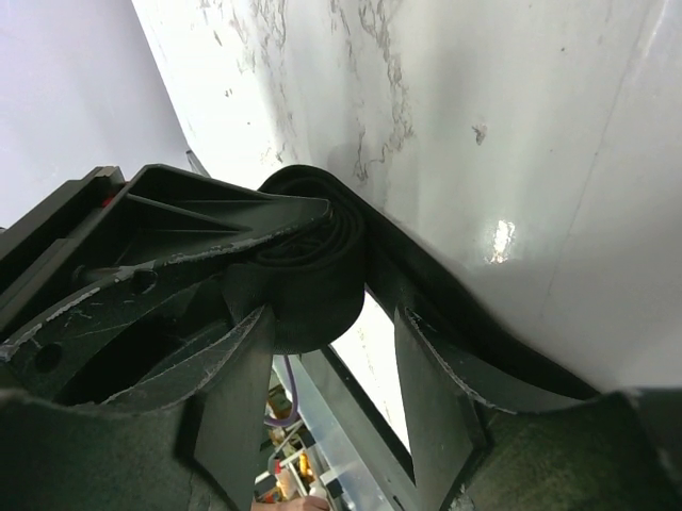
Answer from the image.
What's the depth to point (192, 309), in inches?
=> 6.6 in.
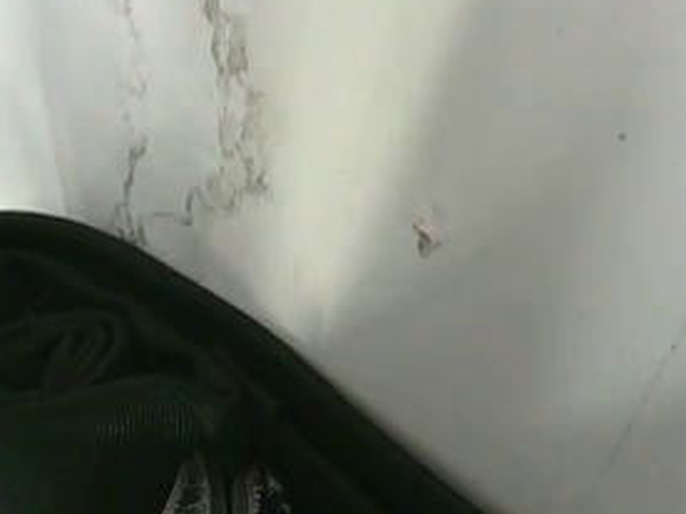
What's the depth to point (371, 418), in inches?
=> 4.9 in.
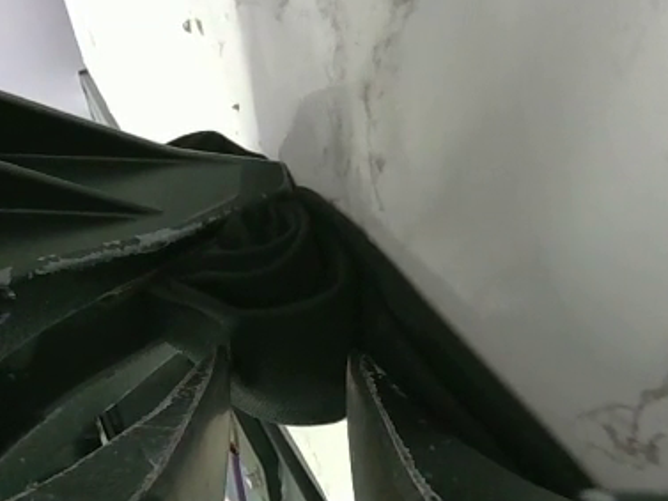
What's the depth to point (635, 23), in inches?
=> 2.6 in.
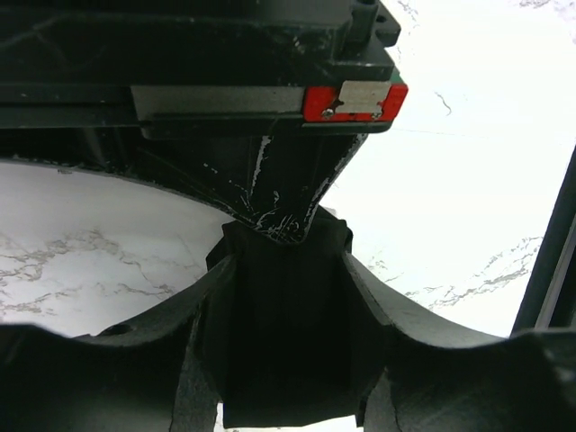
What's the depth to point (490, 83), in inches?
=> 6.3 in.
